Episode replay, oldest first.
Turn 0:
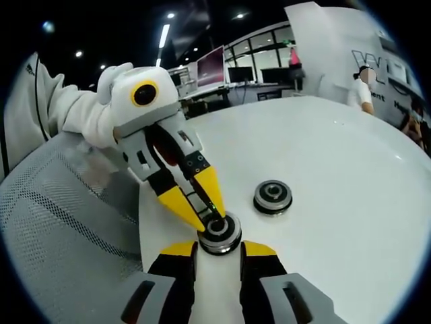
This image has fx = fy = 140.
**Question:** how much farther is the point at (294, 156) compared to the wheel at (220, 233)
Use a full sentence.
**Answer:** From the viewpoint, the point at (294, 156) is farther than the wheel at (220, 233) by approximately 105 millimeters.

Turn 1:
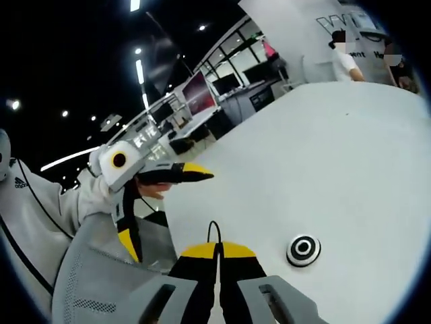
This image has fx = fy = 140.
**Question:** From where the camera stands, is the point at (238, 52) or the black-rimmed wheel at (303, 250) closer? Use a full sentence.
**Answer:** Looking at the point at (238, 52) and the black-rimmed wheel at (303, 250), the camera sits closer to the black-rimmed wheel at (303, 250).

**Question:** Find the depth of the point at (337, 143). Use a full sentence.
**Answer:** The distance from the camera to the point at (337, 143) is 229 millimeters.

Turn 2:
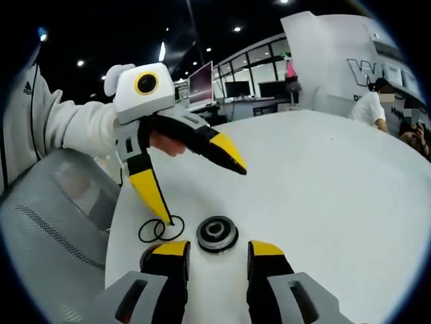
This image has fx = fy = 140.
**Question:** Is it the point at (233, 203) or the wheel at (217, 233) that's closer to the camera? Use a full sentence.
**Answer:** Of the two, the point at (233, 203) and the wheel at (217, 233), the one nearest the camera is the wheel at (217, 233).

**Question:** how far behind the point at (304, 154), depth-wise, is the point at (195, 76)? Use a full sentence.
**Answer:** Measured from the camera, the point at (195, 76) sits behind the point at (304, 154) by 472 millimeters.

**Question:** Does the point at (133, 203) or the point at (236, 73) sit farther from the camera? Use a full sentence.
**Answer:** Depth comparison of the point at (133, 203) and the point at (236, 73): the farther is the point at (236, 73).

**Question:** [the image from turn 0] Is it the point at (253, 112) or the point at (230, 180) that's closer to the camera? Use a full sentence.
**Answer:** Checking the point at (253, 112) against the point at (230, 180), the one with less depth is the point at (230, 180).

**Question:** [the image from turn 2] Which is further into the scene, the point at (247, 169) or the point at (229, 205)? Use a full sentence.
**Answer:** Between the point at (247, 169) and the point at (229, 205), the more distant from the lens is the point at (247, 169).

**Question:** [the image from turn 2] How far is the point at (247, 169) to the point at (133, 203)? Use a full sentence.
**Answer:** Between the point at (247, 169) and the point at (133, 203), the distance is 233 millimeters.

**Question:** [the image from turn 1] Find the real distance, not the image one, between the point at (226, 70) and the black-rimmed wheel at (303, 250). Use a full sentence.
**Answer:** The distance from the point at (226, 70) to the black-rimmed wheel at (303, 250) is 4224 millimeters.

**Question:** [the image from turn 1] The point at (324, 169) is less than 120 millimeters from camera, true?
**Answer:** no

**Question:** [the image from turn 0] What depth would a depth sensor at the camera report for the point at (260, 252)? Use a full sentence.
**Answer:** Looking through the camera, the point at (260, 252) is about 79 millimeters away.

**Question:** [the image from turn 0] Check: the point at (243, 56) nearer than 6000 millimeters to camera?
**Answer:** yes

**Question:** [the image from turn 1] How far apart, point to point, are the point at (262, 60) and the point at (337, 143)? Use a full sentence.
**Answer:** The distance of the point at (262, 60) from the point at (337, 143) is about 3167 millimeters.

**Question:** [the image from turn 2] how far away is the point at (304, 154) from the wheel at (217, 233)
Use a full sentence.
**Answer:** The Euclidean distance from the wheel at (217, 233) to the point at (304, 154) measures 264 millimeters.

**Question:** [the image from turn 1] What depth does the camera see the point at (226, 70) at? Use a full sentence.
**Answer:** The depth of the point at (226, 70) is 3210 millimeters.

